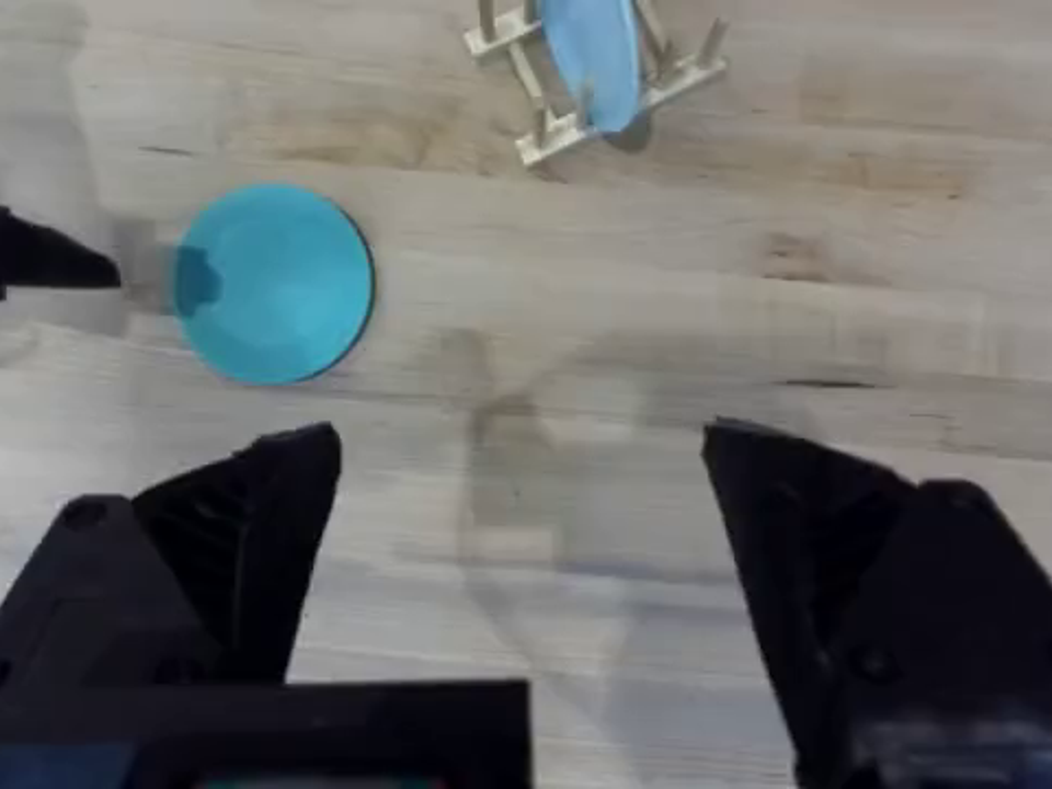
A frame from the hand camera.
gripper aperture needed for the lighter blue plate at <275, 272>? 0.115 m
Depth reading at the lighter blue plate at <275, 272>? 0.463 m
